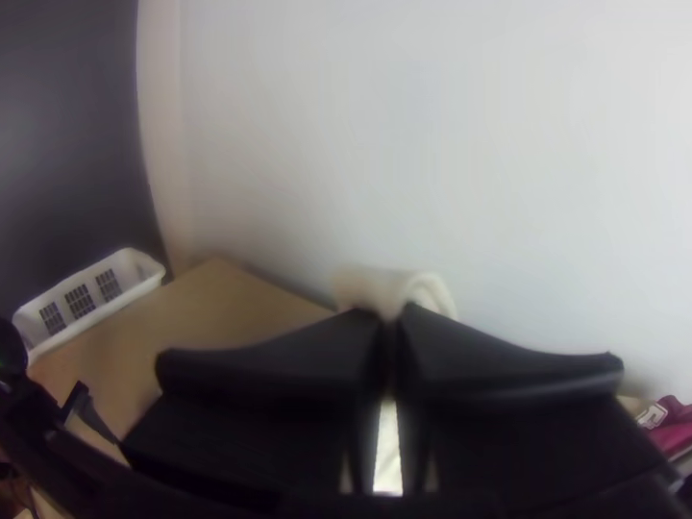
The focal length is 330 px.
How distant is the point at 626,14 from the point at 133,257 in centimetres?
140.3

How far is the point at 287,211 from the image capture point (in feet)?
2.660

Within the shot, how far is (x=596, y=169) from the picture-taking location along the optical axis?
37.3 centimetres

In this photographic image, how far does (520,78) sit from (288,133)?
503 millimetres

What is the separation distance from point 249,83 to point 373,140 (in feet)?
1.290

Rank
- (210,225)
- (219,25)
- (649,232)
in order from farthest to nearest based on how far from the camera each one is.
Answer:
(210,225), (219,25), (649,232)

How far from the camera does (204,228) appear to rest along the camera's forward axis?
116.0 cm

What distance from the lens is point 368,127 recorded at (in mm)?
576

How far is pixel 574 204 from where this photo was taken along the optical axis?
417mm

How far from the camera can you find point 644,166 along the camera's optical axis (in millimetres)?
320

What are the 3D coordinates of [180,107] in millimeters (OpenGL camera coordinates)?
(-609, 510, -975)

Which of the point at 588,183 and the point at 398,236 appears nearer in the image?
the point at 588,183

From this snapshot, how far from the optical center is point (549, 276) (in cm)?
49.3

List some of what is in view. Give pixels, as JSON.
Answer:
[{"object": "white t-shirt", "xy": [392, 284]}]

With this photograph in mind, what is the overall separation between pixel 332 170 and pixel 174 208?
3.139 feet

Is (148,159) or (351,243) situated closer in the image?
(351,243)

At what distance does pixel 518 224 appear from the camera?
0.489m

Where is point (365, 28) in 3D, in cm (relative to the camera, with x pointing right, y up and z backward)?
(2.3, 41.1, -48.6)
